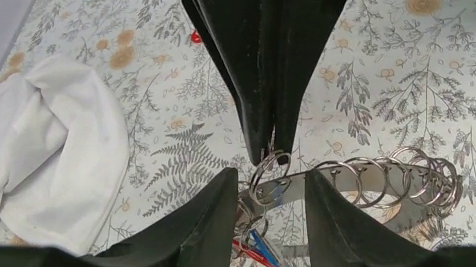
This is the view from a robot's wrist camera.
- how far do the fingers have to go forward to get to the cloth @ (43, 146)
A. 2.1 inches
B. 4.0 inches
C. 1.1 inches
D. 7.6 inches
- D
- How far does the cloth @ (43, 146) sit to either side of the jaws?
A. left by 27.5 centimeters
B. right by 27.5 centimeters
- A
